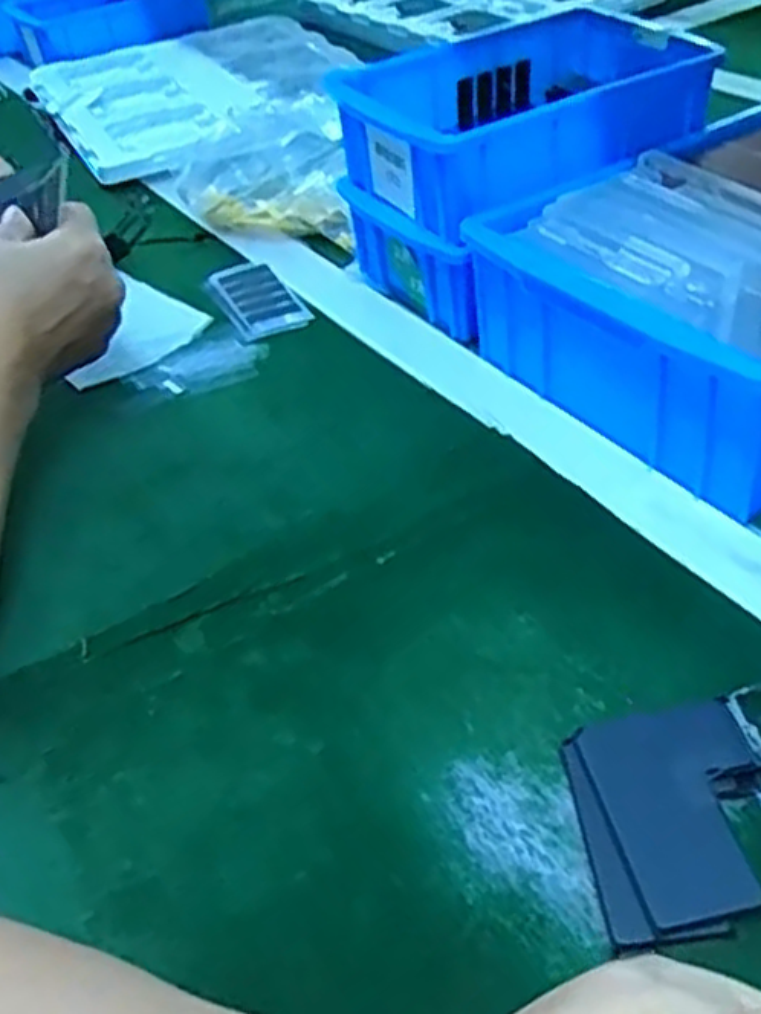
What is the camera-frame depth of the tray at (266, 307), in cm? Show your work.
Edges: (207, 279), (314, 319)
True size across the view ≈ 7.3 cm
Size in pixels = √((314 - 207)² + (319 - 279)²) = 114 px
Focal length ≈ 990 px
Depth = focal length · true size / size in pixels = 990 · 7.3 / 114 = 63.4 cm
